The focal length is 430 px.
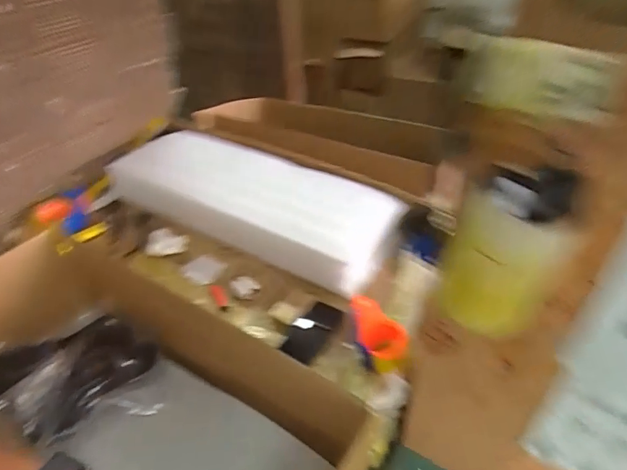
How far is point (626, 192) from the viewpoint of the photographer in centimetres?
34.8

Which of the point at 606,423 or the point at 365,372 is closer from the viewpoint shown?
the point at 606,423

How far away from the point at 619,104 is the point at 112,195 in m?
1.181

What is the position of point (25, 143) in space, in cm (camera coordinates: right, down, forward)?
(-71.7, -22.8, 106.3)

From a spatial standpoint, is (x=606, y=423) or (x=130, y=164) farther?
(x=130, y=164)

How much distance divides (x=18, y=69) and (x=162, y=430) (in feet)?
2.919

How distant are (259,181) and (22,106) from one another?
0.598 metres

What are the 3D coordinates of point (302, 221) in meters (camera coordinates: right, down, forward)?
(-0.026, -0.030, 0.970)

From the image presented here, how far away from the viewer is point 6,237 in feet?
3.584

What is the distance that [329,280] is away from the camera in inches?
36.13

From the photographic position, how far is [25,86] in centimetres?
103.5

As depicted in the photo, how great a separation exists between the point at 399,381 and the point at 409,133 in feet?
2.621

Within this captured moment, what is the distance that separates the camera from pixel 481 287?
379 millimetres

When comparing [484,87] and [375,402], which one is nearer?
[484,87]

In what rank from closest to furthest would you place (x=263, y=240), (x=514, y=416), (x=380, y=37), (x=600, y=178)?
(x=600, y=178), (x=514, y=416), (x=263, y=240), (x=380, y=37)

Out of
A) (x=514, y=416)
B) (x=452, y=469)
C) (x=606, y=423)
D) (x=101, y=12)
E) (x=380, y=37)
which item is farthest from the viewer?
(x=380, y=37)

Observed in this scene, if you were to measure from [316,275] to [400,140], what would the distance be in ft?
2.012

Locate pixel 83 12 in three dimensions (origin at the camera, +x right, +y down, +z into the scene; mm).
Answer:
(-589, -569, 1094)

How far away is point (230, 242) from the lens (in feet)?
3.464

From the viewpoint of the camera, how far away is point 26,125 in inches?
41.48

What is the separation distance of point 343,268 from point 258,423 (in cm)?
33.6

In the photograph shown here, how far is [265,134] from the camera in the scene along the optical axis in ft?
4.069

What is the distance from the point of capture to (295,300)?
0.917 m
